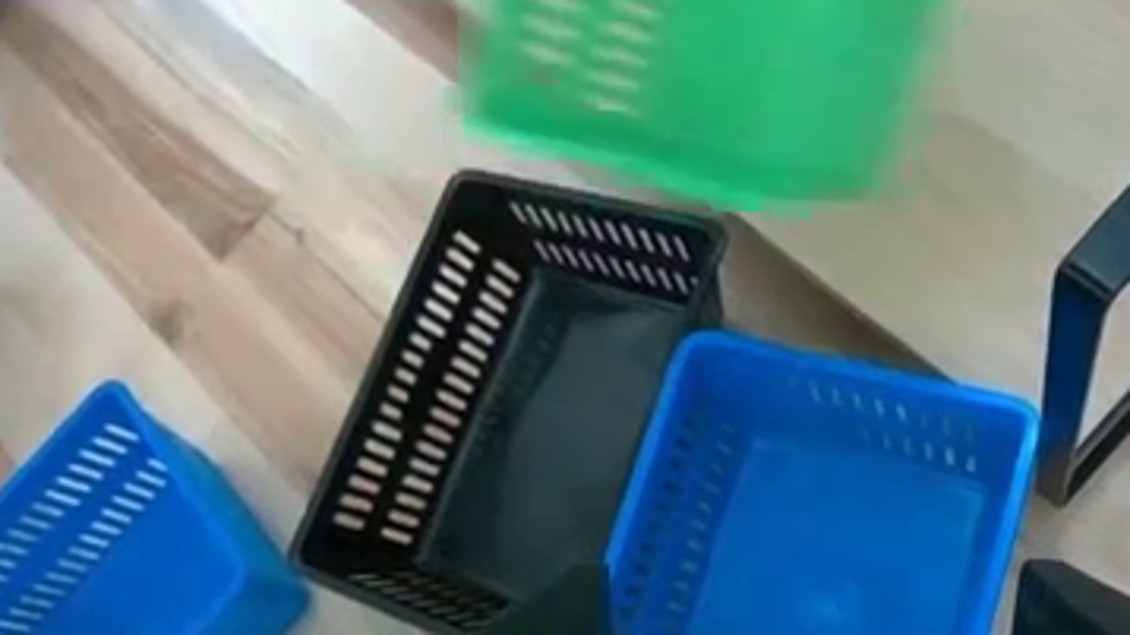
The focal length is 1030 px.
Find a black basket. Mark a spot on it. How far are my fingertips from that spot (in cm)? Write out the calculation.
Where the fingertips would meet: at (820, 604), depth ≈ 10.9 cm
Black basket: at (528, 399), depth ≈ 40.6 cm
Ahead = object depth - fingertip depth = 40.6 - 10.9 = 29.7 cm
Right of the fingertips ≈ -8.7 cm
Down from the fingertips ≈ -3.0 cm
Total distance = √(ahead² + right² + down²) = √(29.7² + (-8.7)² + (-3.0)²) = 31.1 cm
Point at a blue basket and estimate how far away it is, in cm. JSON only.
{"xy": [803, 617], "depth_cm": 34.8}
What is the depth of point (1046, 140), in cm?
33.0
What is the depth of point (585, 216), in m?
0.376
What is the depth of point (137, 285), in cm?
47.9
